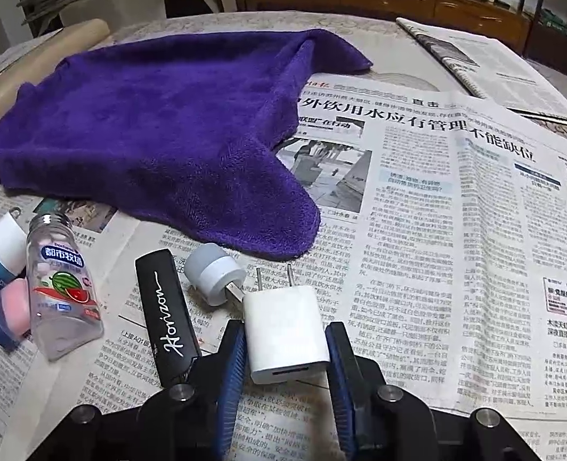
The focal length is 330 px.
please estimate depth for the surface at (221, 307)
Around 15.3 cm.
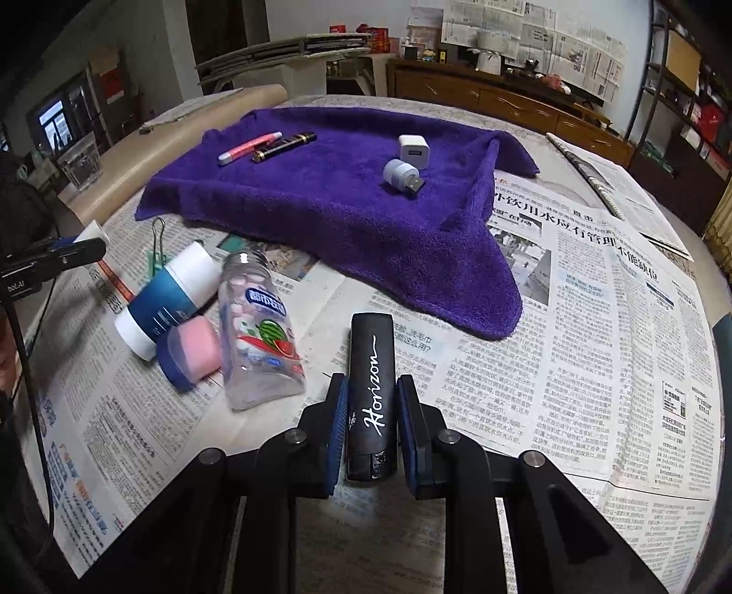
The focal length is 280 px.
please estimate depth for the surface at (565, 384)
Around 12.7 cm.
